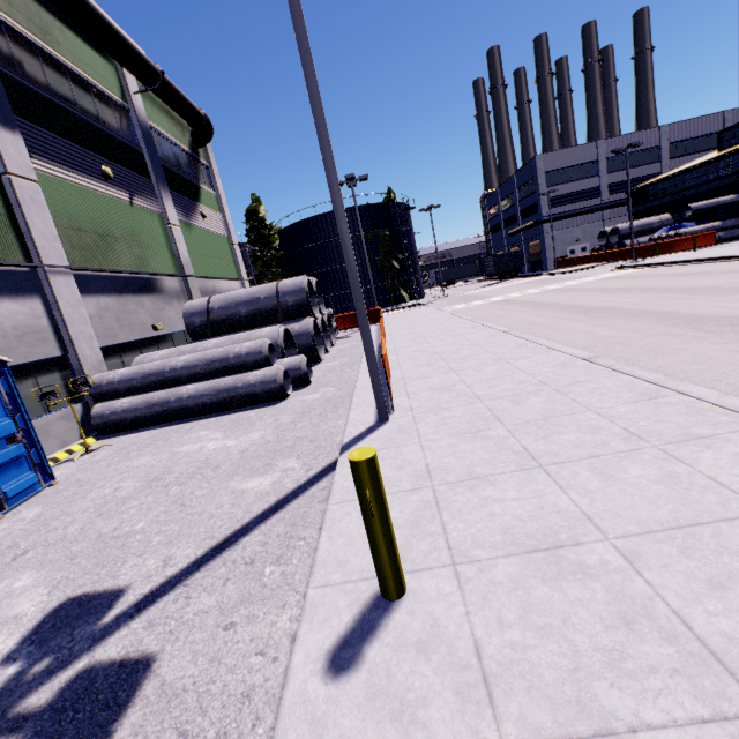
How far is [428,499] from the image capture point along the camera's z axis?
405 cm

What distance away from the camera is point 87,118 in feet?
45.5

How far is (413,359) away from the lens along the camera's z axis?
1145cm

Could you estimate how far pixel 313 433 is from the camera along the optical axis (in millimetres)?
7309

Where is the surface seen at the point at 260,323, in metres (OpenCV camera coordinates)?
(-4.76, -1.99, 16.11)

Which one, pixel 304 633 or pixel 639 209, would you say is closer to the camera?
pixel 304 633

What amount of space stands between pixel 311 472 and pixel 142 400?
7613 millimetres

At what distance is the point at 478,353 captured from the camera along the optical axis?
33.9ft

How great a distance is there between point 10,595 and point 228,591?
9.37 feet

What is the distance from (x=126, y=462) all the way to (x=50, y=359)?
506 centimetres

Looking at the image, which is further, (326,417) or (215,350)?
(215,350)

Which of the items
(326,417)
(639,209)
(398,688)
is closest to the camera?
(398,688)

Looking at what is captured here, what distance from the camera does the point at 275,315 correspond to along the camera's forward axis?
1592cm

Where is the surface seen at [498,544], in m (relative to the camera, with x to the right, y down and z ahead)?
(1.11, 1.51, 3.18)

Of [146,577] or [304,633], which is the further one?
[146,577]

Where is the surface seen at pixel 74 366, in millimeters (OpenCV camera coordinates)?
(-8895, -87, 11141)

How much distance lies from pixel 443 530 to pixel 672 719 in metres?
1.87

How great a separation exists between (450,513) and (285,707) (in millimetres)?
2083

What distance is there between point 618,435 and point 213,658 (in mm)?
4762

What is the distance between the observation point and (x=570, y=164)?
49281 mm

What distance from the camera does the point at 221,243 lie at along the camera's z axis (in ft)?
78.9

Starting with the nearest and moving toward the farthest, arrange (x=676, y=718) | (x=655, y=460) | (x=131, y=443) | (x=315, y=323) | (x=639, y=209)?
(x=676, y=718)
(x=655, y=460)
(x=131, y=443)
(x=315, y=323)
(x=639, y=209)

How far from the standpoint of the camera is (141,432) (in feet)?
34.1
